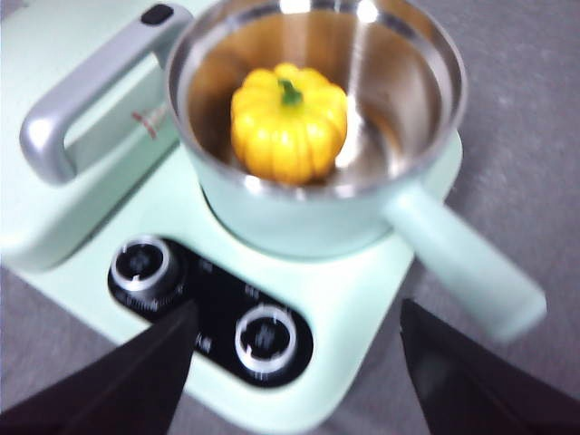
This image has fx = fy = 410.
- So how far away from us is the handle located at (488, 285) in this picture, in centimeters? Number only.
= 18.3
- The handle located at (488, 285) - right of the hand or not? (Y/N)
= Y.
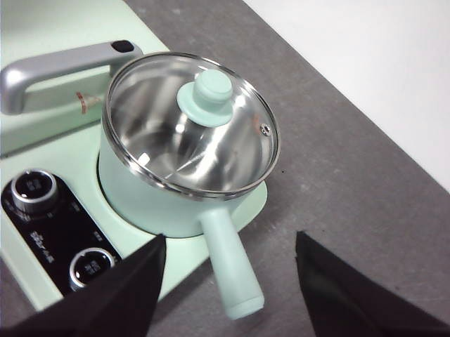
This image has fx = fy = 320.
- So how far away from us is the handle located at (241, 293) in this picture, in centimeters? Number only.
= 23.1
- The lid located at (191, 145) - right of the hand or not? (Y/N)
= N.
